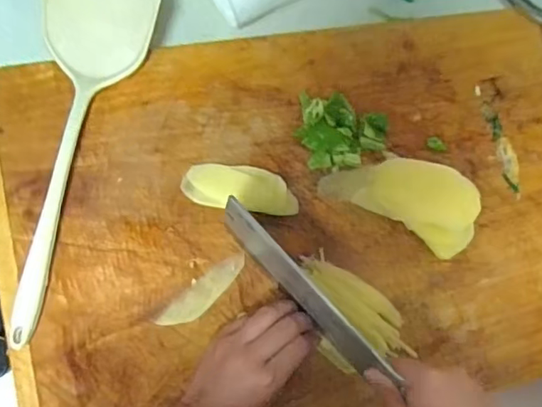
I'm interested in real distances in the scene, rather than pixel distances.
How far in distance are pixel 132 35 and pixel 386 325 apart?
33.9cm

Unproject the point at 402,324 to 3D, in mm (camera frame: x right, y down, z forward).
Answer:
(119, 110, 462)

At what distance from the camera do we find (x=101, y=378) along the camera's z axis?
1.432 ft

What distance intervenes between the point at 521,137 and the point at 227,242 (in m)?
0.306

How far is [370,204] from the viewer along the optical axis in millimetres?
467

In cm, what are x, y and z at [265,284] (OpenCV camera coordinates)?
(-0.4, 7.2, 46.4)

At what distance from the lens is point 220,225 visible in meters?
0.469

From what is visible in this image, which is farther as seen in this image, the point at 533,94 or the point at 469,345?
the point at 533,94

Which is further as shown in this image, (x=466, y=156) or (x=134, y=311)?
(x=466, y=156)

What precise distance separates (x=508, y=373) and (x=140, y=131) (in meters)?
0.403

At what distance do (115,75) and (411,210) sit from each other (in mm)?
289

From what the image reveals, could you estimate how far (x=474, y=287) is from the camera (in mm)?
478

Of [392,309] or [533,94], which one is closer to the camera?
[392,309]

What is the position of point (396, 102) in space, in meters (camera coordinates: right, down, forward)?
(0.121, -0.097, 0.506)

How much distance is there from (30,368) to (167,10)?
348 mm

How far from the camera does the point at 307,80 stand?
1.639ft

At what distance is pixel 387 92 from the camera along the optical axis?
0.507 metres

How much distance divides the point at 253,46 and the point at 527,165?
288mm

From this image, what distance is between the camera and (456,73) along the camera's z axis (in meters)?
0.513

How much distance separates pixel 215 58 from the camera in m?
0.498

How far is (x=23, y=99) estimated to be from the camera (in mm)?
485
